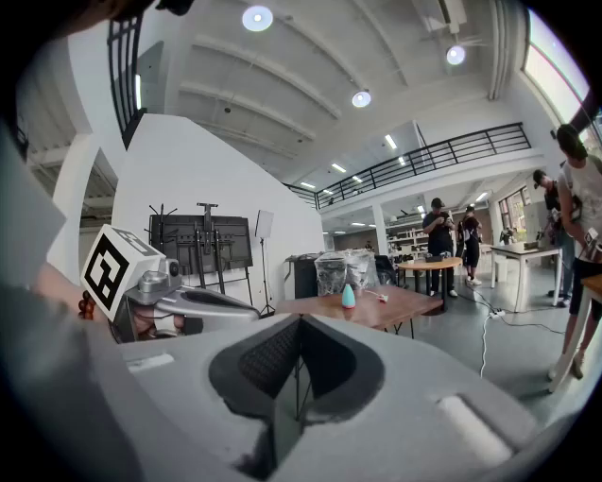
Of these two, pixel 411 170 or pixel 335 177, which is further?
pixel 335 177

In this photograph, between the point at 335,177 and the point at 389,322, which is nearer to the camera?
the point at 389,322

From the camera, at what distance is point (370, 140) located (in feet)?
13.561

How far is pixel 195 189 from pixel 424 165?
16.534 ft

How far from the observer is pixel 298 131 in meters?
4.175

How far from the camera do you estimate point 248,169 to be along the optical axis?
2169 millimetres

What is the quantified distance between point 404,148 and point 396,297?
5.137 m

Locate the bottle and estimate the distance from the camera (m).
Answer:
(348,296), 0.818 m

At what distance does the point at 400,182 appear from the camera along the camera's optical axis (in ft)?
10.842

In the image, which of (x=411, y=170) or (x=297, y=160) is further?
(x=297, y=160)

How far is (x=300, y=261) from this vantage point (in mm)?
2014

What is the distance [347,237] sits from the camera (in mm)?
6110

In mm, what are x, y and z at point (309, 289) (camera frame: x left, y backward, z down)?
(-119, -1957, 688)

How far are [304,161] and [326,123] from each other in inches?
68.36

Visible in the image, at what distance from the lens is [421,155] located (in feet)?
9.395

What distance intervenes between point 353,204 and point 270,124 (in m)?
3.903

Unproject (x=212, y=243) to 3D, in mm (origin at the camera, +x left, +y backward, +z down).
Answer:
(990, -1450, 27)

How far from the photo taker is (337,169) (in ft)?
18.682
